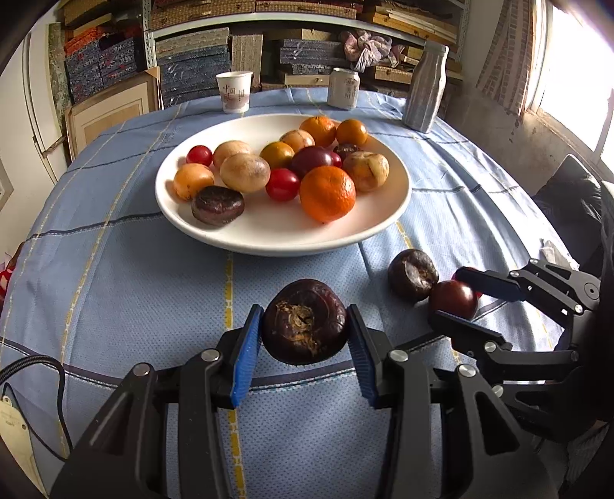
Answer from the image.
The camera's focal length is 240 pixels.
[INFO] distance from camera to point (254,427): 4.2in
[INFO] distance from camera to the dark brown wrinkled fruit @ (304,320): 4.2in
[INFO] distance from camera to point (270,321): 4.2in
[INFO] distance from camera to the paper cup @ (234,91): 13.9in
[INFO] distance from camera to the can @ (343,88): 15.5in
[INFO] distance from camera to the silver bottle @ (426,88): 13.3in
